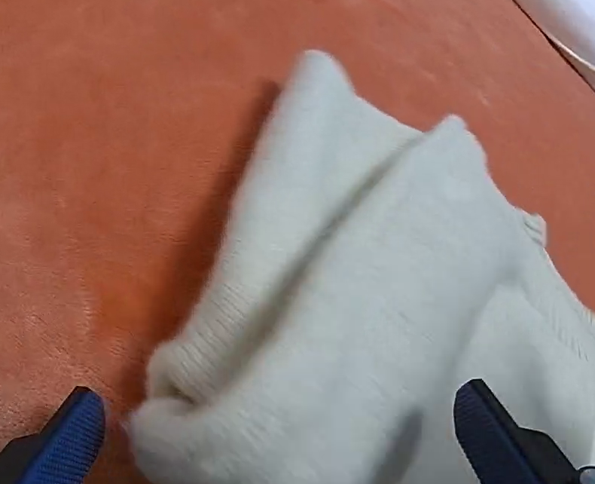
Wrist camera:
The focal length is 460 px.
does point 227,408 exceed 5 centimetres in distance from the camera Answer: yes
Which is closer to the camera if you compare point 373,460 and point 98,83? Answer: point 373,460
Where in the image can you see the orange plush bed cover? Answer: 37,67
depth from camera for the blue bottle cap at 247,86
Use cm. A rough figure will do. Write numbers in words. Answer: blue bottle cap not found
